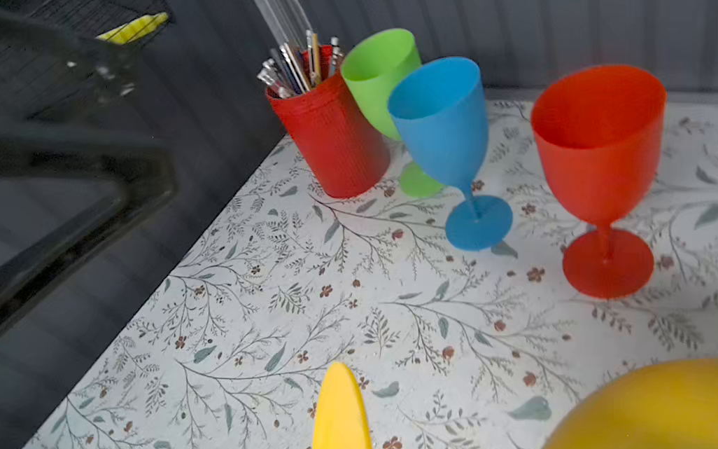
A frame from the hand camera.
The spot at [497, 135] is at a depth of 23 in.
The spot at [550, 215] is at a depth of 19 in.
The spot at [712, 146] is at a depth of 18 in.
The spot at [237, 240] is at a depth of 27 in.
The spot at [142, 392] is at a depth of 23 in.
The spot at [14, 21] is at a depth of 7 in.
